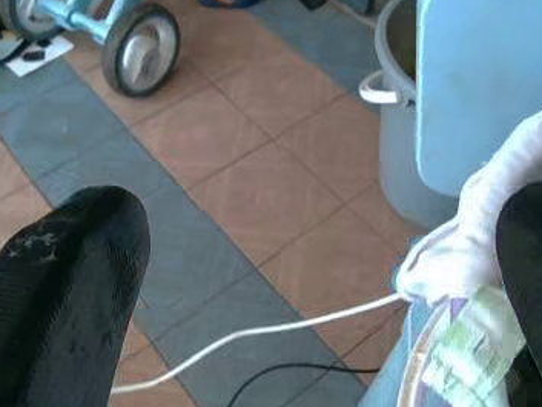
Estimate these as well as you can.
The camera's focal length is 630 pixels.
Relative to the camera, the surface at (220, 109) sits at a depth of 44.6 inches.
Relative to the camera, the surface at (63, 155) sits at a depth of 42.8 inches.
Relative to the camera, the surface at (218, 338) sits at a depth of 35.3 inches.
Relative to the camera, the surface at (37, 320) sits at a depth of 2.5 inches.
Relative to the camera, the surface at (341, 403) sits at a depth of 33.1 inches.
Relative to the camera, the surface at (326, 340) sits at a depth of 35.0 inches.
